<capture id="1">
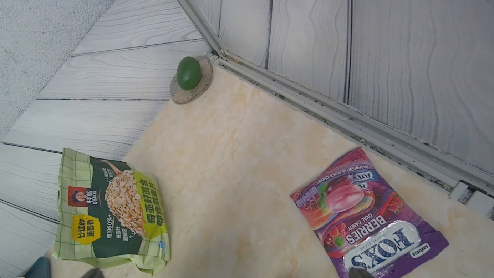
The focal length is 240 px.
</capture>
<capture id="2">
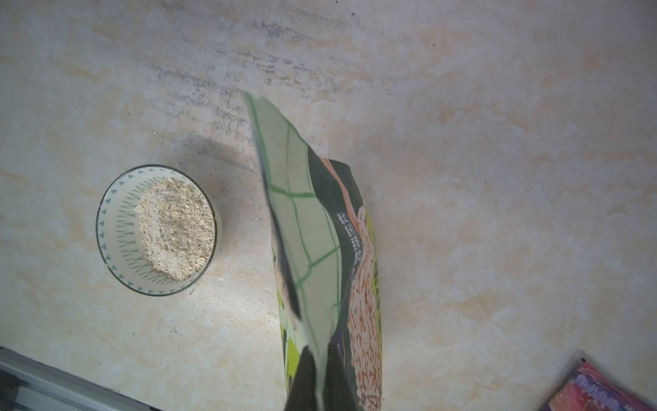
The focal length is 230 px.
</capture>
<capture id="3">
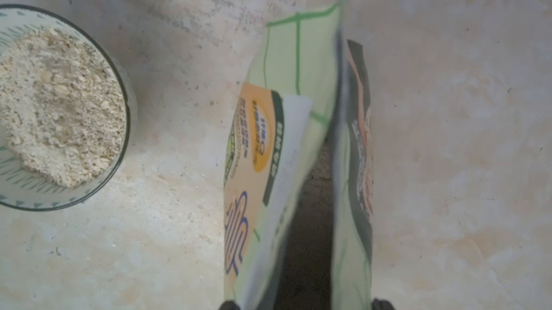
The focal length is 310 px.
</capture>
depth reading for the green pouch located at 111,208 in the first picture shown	41.5 centimeters
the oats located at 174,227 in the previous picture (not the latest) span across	7.9 centimeters
